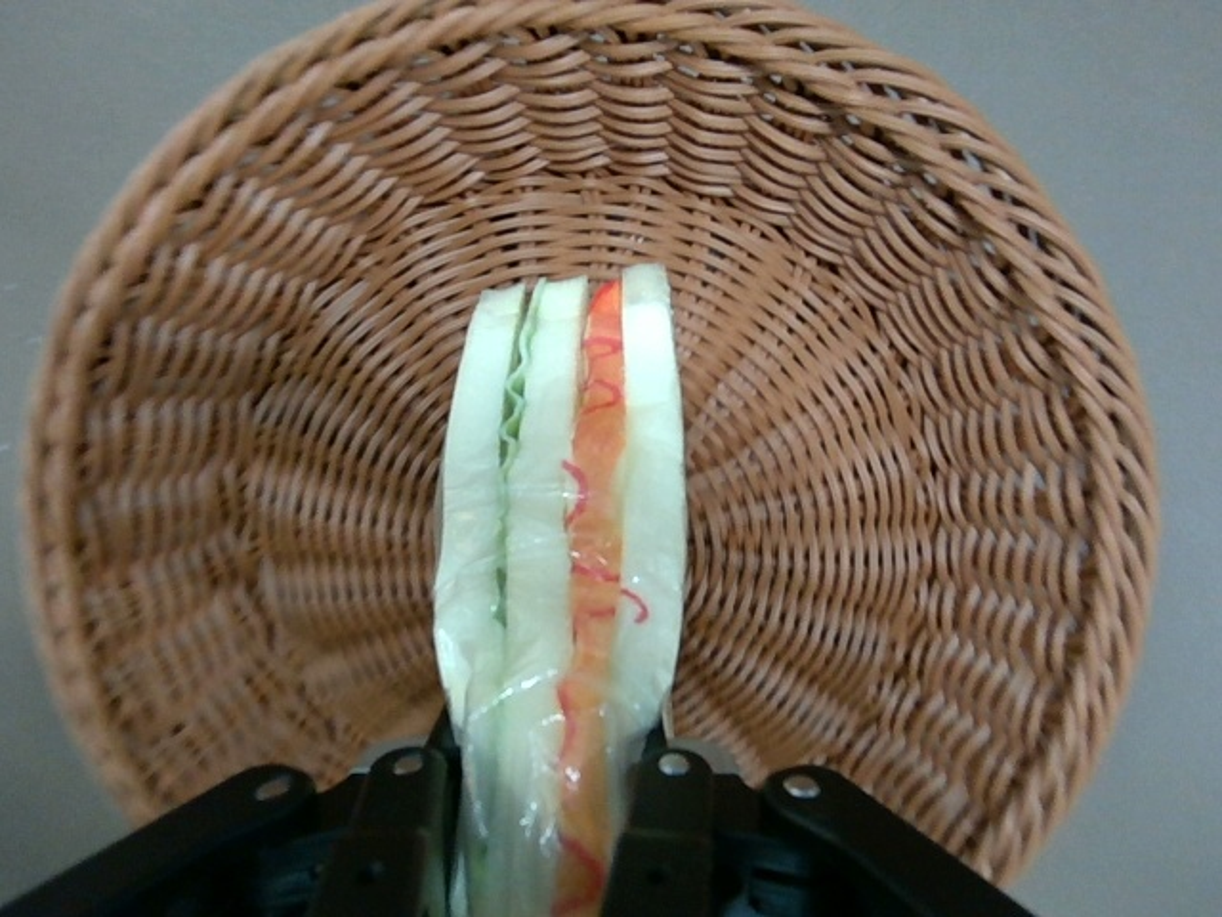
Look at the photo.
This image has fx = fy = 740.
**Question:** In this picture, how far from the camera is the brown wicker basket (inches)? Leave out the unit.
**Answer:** 9

